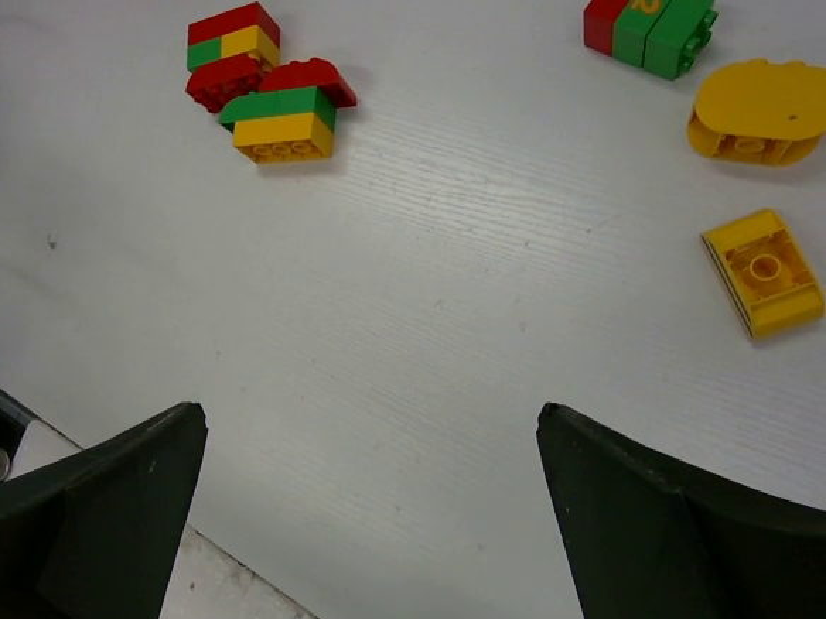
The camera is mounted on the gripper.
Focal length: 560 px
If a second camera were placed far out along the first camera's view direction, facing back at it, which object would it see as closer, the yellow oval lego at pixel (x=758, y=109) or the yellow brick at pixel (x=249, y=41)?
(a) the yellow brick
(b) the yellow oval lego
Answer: a
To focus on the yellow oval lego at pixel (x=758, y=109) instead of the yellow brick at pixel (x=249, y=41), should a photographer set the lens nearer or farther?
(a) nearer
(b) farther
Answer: a
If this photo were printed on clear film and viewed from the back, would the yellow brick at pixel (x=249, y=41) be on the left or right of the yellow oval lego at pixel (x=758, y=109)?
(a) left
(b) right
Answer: b
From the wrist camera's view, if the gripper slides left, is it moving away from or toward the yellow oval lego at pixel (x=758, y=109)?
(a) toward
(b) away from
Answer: b
